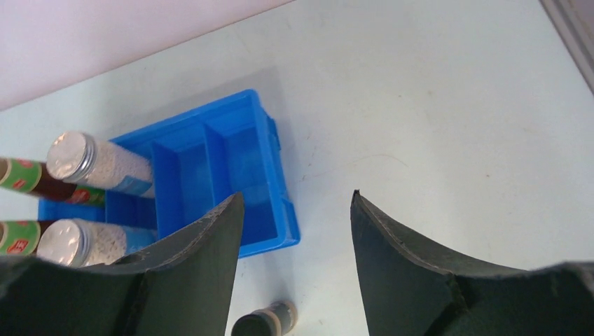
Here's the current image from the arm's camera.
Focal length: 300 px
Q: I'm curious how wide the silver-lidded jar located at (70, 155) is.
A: I'd say 60 millimeters.
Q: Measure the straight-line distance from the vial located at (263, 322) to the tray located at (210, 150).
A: Around 228 millimeters, point to point.
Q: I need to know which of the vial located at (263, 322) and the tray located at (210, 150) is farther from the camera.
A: It would be the tray.
